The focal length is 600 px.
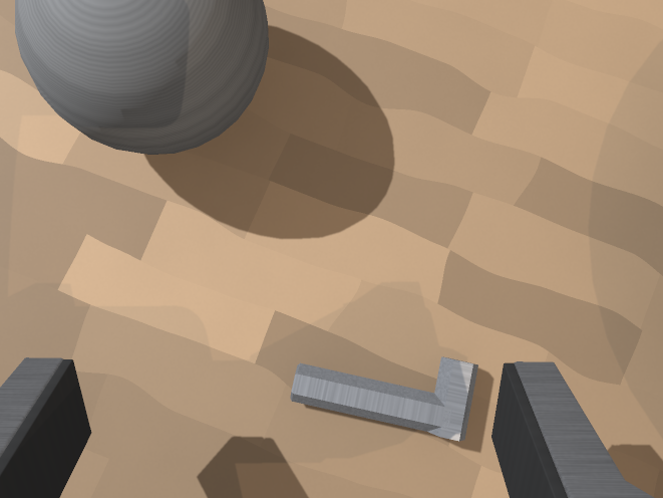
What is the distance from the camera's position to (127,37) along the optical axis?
0.377ft

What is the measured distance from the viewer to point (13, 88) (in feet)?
0.553

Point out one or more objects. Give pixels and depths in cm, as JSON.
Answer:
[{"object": "hex key", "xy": [394, 399], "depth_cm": 15.2}, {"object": "ball", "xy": [143, 52], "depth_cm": 11.7}]

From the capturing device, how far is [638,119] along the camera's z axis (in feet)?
0.560

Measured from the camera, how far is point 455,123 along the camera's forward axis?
170mm

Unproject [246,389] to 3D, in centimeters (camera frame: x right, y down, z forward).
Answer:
(-2.3, 3.7, 16.0)

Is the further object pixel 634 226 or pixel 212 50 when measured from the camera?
pixel 634 226

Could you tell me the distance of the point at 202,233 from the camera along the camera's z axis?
0.165 metres

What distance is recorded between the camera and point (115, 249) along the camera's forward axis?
0.164 m

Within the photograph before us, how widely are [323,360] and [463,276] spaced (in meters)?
0.045

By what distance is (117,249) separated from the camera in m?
0.164

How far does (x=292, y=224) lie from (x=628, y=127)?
99mm

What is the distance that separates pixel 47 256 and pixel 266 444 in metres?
0.078

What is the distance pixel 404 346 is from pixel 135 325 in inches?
2.86

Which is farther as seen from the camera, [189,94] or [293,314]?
[293,314]

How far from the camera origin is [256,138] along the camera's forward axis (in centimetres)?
16.8

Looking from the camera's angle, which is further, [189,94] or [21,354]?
[21,354]

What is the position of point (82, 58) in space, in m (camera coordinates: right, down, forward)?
(-0.049, -0.037, 0.117)
